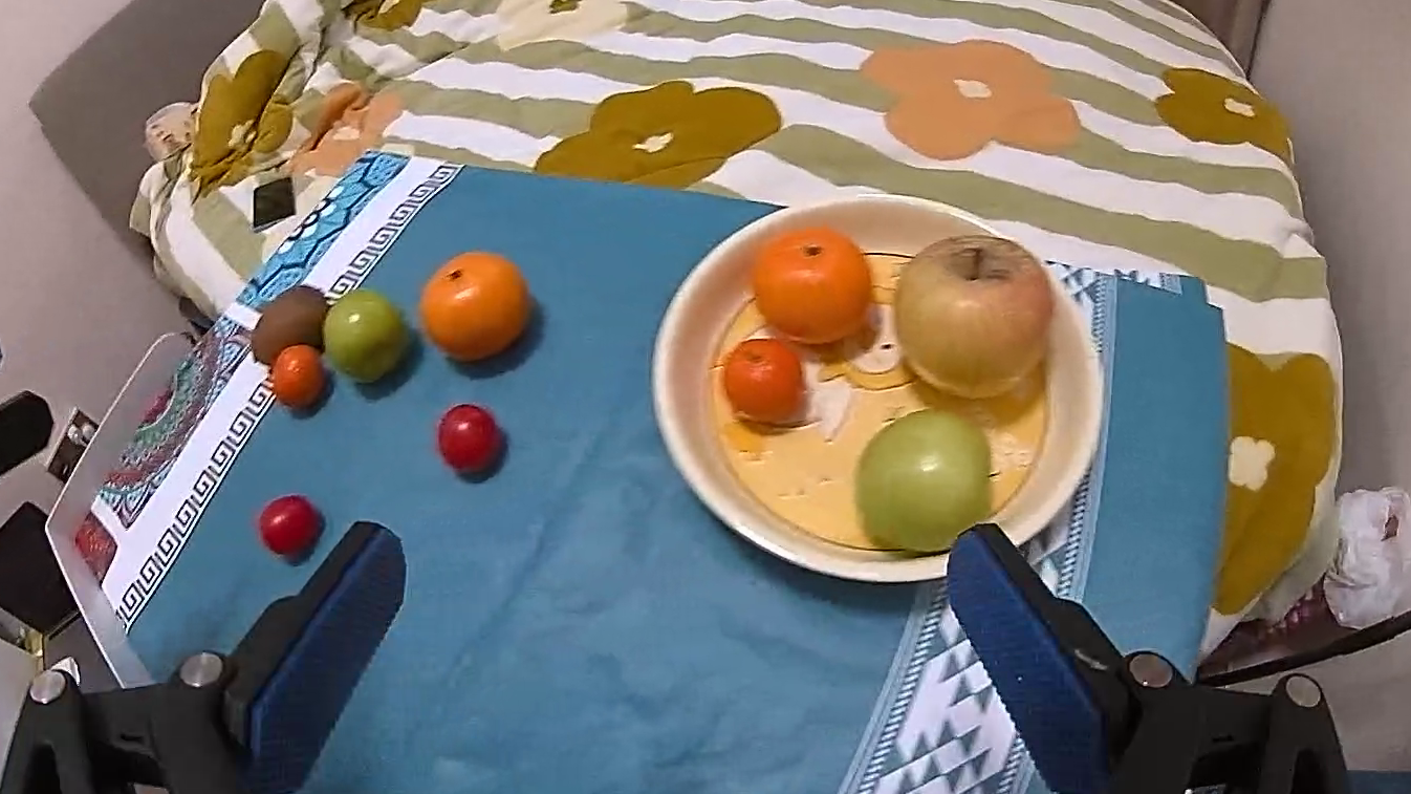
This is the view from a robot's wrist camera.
width of the large orange near column 476, row 305 (cm)? No need to be exact.
6 cm
What's the length of the vector from the red fruit near column 471, row 437 to the cream plate near column 710, row 300 (cm)? No need to be exact.
13 cm
Guess how far the large orange near column 476, row 305 is from the lens. I need it in cm. No need to be exact.
32 cm
